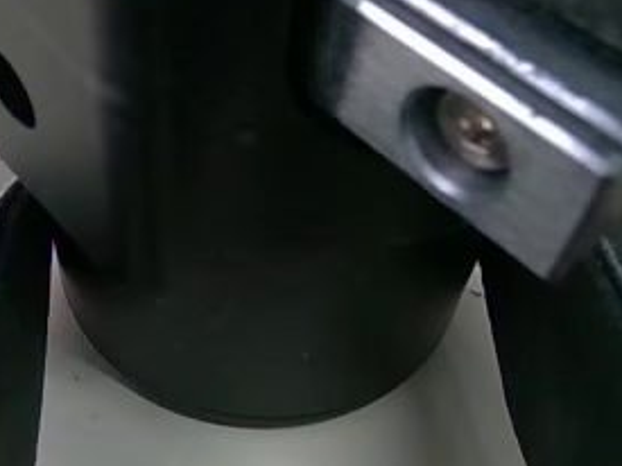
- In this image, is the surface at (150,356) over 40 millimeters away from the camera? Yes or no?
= yes
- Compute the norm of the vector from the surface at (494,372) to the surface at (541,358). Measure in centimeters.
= 2.5
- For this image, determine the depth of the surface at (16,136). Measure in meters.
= 0.061
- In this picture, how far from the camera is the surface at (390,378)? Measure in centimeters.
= 9.4
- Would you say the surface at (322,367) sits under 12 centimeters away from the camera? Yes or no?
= yes
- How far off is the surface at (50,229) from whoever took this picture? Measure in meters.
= 0.079
